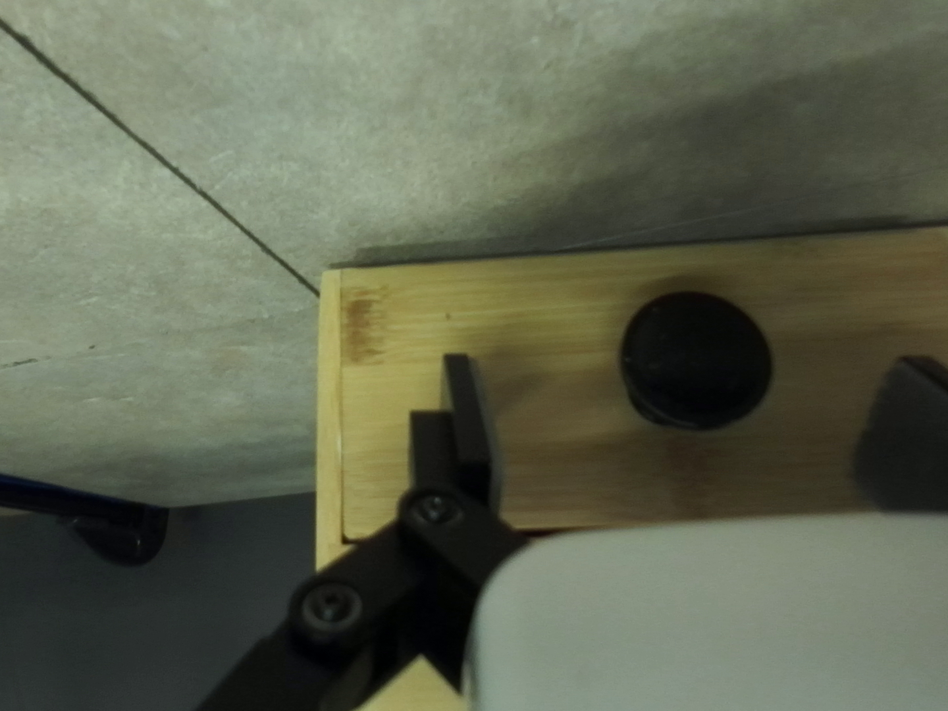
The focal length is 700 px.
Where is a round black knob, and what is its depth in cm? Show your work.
Position in the image: (697, 359)
Edges: (619, 361), (771, 361)
Span in pixels = 771 − 619 = 152 px
Actual span ≈ 3.3 cm
Distance = focal length × actual span ÷ span in pixels = 700 × 3.3 ÷ 152 = 15.2 cm
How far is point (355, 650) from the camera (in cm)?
9.4
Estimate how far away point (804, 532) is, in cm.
8.0
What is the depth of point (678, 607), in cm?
7.1
